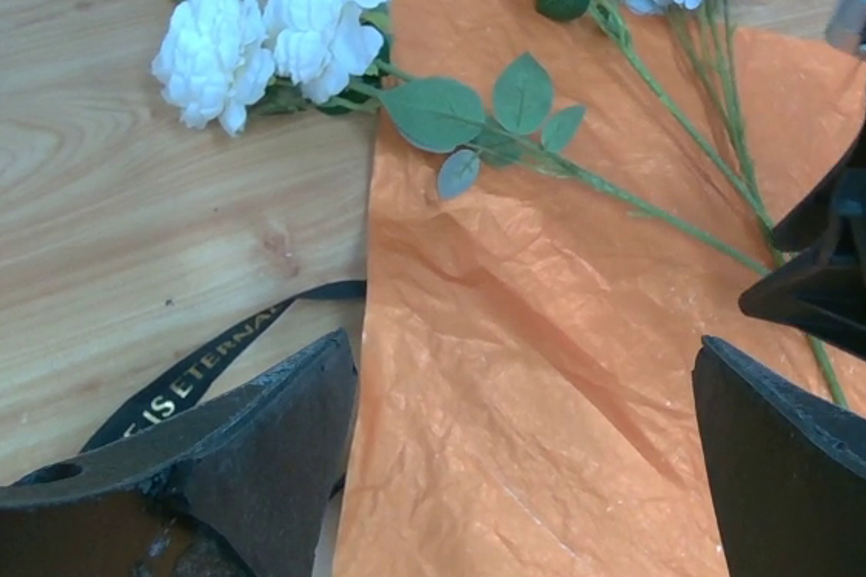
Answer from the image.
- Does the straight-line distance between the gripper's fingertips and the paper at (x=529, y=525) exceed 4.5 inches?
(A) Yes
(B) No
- (A)
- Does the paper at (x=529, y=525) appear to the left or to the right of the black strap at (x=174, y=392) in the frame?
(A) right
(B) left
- (A)
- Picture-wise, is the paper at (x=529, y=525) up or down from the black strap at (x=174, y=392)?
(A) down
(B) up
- (A)
